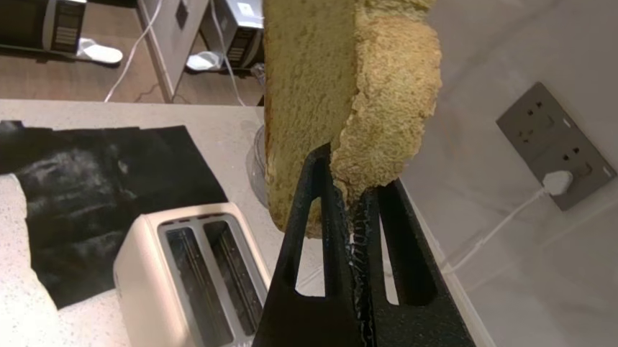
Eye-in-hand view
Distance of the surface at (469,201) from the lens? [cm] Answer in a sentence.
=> The distance from the camera to the surface at (469,201) is 78.1 cm.
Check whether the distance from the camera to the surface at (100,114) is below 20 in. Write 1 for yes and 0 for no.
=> 0
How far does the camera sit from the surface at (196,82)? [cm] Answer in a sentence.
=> The distance between the lens and the surface at (196,82) is 193.1 cm.
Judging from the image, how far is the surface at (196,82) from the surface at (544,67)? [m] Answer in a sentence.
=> The surface at (196,82) and the surface at (544,67) are 1.513 m apart.
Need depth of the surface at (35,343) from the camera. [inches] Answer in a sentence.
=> The z-distance from the camera to the surface at (35,343) is 19.4 in.
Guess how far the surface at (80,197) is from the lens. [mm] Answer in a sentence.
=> The surface at (80,197) lies at roughly 608 mm from the camera.
